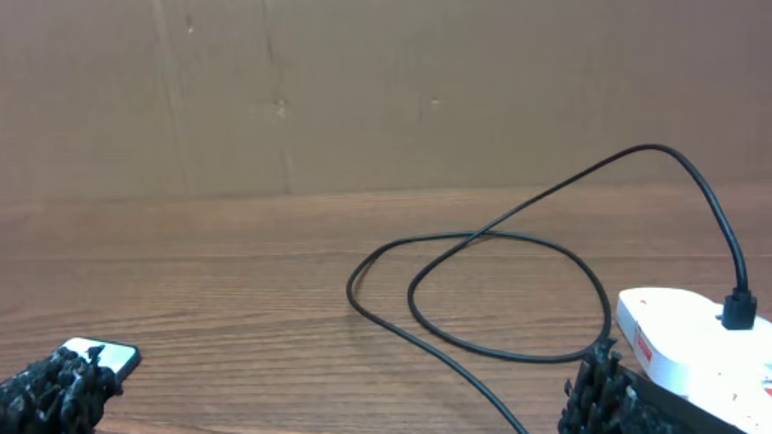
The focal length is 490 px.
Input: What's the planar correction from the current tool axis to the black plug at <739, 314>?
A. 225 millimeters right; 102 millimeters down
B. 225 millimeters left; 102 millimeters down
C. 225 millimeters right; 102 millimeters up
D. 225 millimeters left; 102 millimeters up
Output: A
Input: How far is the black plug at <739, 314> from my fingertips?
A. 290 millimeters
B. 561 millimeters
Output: A
